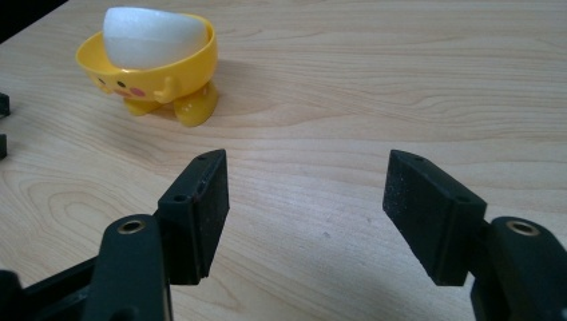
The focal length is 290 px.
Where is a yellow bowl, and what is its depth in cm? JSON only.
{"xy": [154, 87], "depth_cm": 18.8}
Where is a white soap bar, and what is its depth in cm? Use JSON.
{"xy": [153, 36], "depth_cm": 17.1}
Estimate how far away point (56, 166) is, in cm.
23.4
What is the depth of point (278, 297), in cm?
13.5
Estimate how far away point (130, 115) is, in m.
0.25
